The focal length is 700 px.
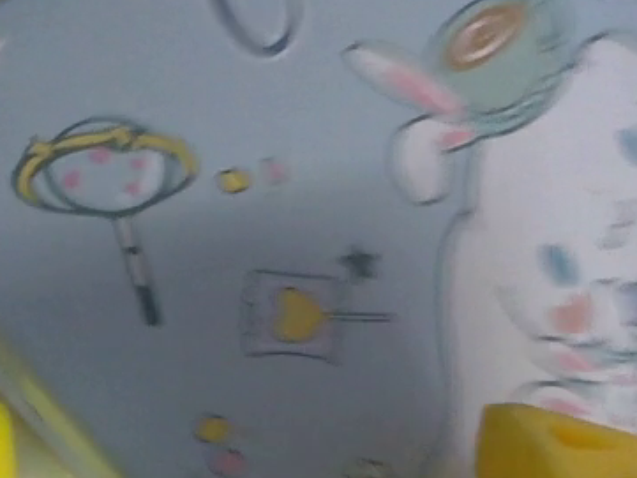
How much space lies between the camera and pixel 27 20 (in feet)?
0.26

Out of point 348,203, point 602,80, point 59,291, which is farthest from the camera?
point 602,80

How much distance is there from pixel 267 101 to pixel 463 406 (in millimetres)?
51

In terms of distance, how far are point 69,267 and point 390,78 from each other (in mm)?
56

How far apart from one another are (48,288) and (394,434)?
0.05 metres

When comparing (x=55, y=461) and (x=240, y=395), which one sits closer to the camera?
(x=240, y=395)

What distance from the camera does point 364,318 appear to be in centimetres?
9.7

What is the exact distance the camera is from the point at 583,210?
0.403ft

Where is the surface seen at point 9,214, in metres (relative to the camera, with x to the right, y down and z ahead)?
(-0.036, -0.003, 0.076)

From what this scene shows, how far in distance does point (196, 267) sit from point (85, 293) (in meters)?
0.01

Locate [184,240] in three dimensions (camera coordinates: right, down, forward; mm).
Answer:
(-17, 0, 86)

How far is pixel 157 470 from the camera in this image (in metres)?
0.08

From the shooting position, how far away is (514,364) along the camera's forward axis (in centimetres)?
10.9

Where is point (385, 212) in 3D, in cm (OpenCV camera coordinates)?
(0.9, -0.4, 10.2)

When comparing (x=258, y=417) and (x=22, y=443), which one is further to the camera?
(x=22, y=443)

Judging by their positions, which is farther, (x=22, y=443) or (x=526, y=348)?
(x=22, y=443)

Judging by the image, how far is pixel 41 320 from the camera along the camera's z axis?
0.253 feet

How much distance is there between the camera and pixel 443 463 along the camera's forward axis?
100mm

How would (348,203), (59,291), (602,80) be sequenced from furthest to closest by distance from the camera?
(602,80) > (348,203) > (59,291)

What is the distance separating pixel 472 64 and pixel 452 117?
0.037 feet

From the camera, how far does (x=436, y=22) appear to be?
0.372ft

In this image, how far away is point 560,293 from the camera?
4.58 inches

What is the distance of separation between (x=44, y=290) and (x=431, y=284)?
2.13 inches
